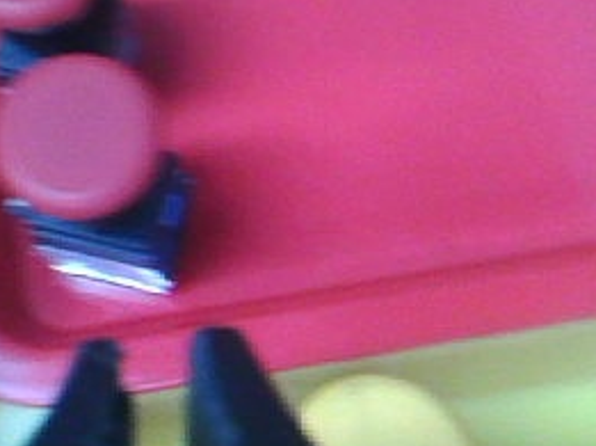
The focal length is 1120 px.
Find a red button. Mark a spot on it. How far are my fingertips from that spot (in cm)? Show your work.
Where the fingertips would meet: pixel (181, 424), depth ≈ 11.7 cm
Red button: pixel (76, 124), depth ≈ 24.5 cm
Forward = object depth − fingertip depth = 24.5 − 11.7 = 12.8 cm
Right of the fingertips ≈ -2.0 cm
Down from the fingertips ≈ -3.0 cm
Distance = √(forward² + right² + down²) = √(12.8² + (-2.0)² + (-3.0)²) = 13.3 cm
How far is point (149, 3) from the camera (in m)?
0.345
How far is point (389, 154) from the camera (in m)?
0.319
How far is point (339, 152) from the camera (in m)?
0.321
